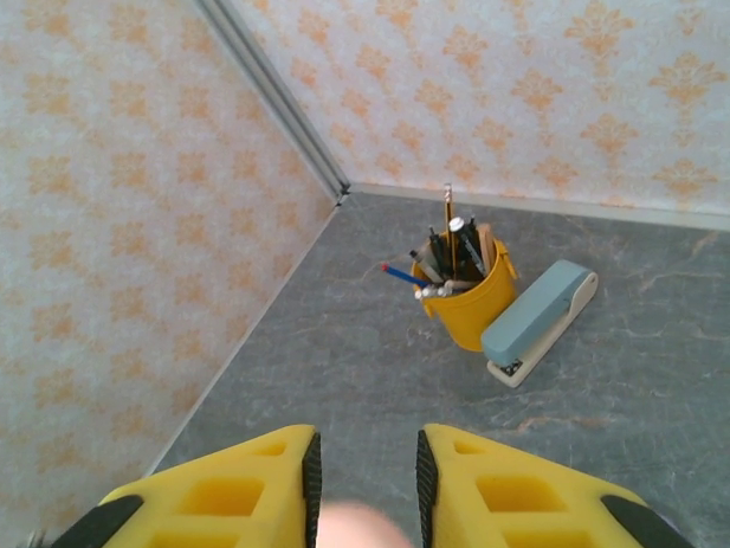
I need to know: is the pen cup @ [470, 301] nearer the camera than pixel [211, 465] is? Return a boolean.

False

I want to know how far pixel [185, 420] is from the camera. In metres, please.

~0.703 m

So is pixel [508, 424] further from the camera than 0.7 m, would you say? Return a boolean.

False

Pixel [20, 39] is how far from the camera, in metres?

~0.530 m

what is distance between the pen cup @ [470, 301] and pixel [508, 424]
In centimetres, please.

~13.4 cm

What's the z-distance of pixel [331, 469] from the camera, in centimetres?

~53.6 cm

